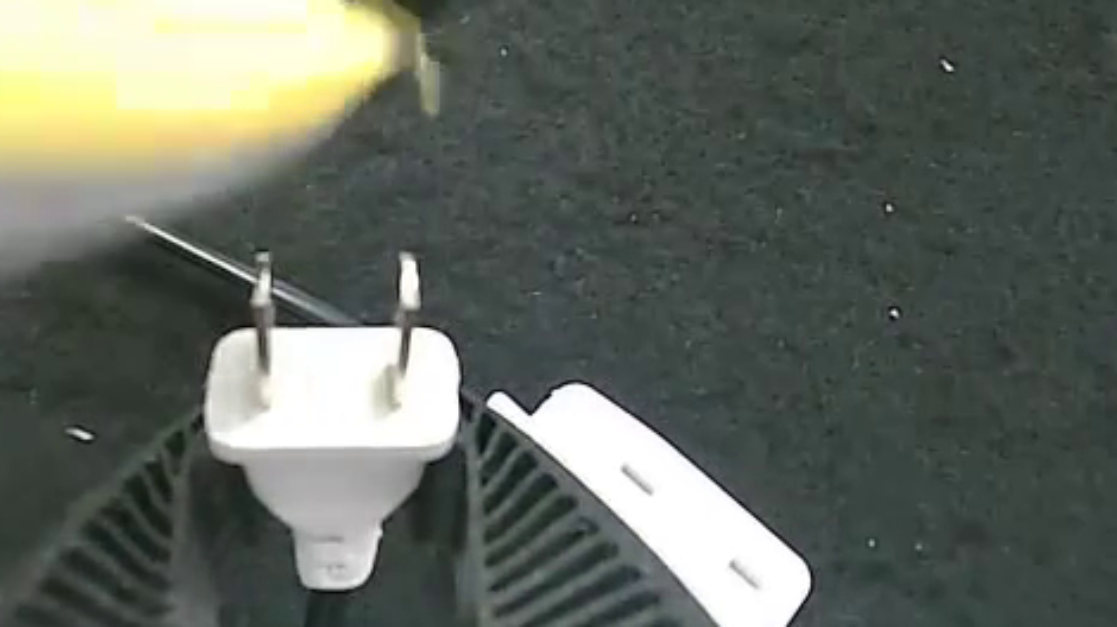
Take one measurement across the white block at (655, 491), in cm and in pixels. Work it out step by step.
Physical size ~ 5.0 cm
Endpoints: (553, 391), (788, 623)
Apparent size = sqrt((788 - 553)**2 + (623 - 391)**2) = 330 px
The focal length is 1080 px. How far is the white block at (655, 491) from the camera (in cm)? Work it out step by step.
Distance = focal length * physical size / apparent size = 1080 * 5.0 / 330 = 16.4 cm
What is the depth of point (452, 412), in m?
0.115
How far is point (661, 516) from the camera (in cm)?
17.1
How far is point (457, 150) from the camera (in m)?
0.205
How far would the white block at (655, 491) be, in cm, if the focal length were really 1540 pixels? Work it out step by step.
Distance = focal length * physical size / apparent size = 1540 * 5.0 / 330 = 23.3 cm
